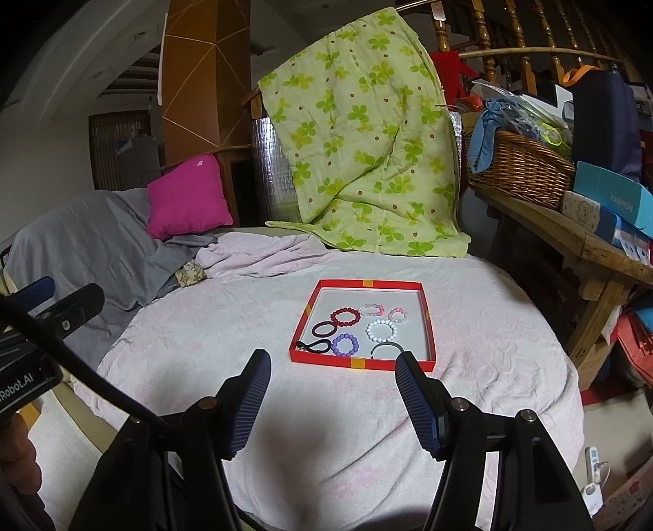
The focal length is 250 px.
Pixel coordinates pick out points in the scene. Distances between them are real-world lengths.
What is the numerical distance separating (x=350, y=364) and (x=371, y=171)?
0.889m

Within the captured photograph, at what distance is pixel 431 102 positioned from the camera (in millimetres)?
787

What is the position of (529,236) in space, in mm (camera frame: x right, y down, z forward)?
(923, -237, 878)

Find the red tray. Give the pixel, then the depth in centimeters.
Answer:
(427, 327), 48.8 centimeters

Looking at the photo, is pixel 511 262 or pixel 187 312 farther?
pixel 511 262

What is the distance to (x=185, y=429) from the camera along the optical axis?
6.0cm

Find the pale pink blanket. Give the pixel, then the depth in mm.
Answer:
(367, 429), 327 mm

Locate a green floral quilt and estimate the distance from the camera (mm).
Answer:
[359,135], 910 mm

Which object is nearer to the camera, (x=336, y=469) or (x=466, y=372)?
(x=336, y=469)

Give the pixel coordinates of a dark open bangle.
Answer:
(385,349)

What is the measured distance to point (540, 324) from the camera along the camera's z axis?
469 mm

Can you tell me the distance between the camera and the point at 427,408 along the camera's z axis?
0.076 meters

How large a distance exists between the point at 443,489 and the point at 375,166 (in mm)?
1134

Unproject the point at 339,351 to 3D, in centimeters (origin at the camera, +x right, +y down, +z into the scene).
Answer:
(1.7, 12.0, 46.3)

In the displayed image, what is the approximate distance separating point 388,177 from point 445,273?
0.527 meters

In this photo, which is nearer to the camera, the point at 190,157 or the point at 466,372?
the point at 466,372

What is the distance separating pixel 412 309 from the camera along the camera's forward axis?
561 millimetres

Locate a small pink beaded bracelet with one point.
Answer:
(398, 315)

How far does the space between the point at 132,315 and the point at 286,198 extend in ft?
2.944

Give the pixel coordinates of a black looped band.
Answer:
[312,346]

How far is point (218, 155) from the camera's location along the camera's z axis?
93.9 centimetres

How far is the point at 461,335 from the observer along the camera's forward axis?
48.0 centimetres

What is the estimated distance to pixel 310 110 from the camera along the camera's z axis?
3.042ft
